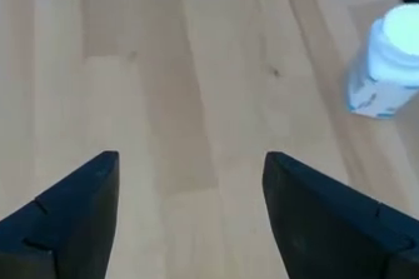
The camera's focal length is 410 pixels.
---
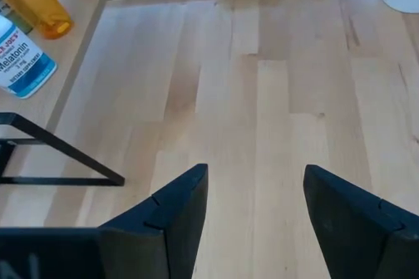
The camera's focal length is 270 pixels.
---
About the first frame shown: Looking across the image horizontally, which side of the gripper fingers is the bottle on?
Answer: Right.
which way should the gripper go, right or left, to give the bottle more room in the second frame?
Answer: Right.
